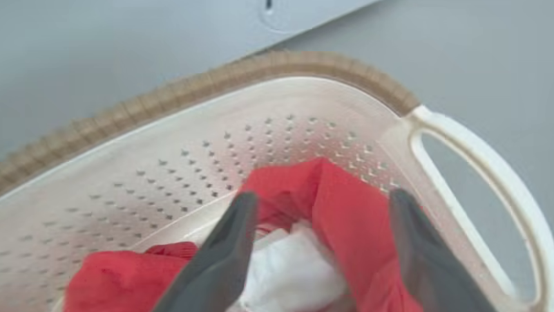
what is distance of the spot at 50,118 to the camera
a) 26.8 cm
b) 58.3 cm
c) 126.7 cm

a

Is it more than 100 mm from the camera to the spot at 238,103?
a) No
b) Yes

b

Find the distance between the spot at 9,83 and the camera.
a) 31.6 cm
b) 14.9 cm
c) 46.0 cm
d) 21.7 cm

d

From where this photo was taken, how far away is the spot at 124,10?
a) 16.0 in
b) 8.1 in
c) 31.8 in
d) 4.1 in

b

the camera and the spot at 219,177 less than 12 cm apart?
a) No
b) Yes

a

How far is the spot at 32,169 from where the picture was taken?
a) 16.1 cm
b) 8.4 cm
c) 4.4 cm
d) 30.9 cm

a

